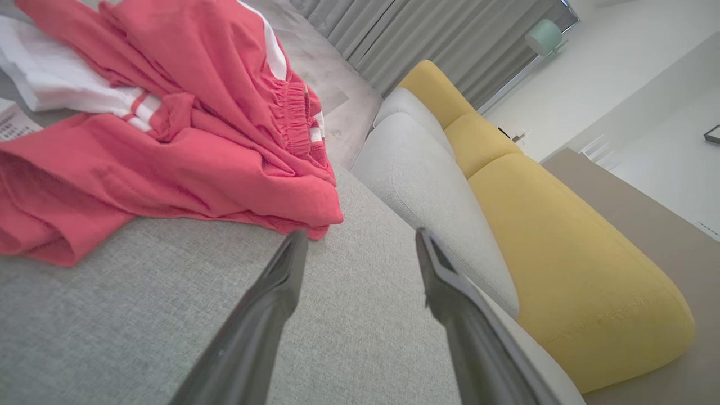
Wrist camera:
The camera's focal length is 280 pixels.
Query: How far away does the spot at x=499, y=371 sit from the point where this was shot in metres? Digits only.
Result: 0.06
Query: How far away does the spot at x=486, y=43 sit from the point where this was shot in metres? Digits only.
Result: 3.01
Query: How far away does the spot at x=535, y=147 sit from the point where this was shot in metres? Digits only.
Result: 1.90
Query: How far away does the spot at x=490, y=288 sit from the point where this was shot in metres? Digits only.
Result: 0.71
